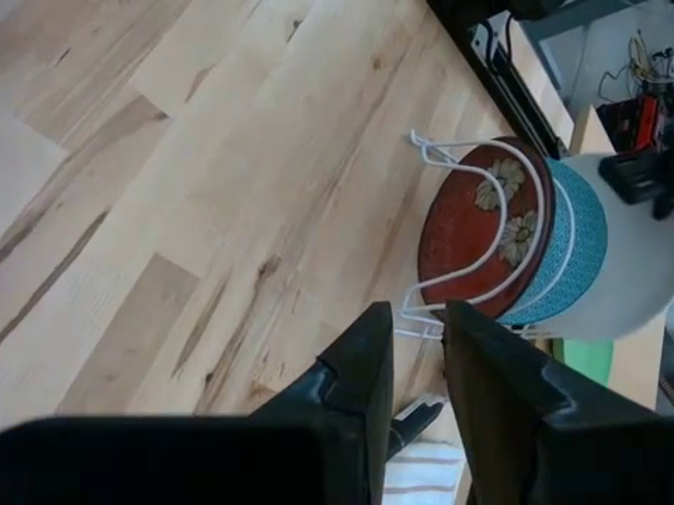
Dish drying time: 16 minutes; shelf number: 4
Q: Is the separation between pixel <631, 35> and the camera under 310 inches?
A: Yes.
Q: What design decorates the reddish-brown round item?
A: Pale flowers
Q: Estimate the true distance between pixel <315, 218> and the teal plate at <576, 230>. Report lengths in inches. Tell me briefly.
A: It comes to 11.2 inches.
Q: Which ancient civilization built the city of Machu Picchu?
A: The Inca civilization built Machu Picchu.
Q: Say the depth of pixel <643, 139>. Report lengths in inches. Tell me briefly.
A: It's about 97.3 inches away.
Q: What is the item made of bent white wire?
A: A plate rack
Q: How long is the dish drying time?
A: 16 minutes
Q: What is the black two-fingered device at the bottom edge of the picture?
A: Gripper
Q: How far into the scene is the teal plate at <576, 230>, counting from the camera (inches)? Tell me briefly.
A: About 18.9 inches from the camera.
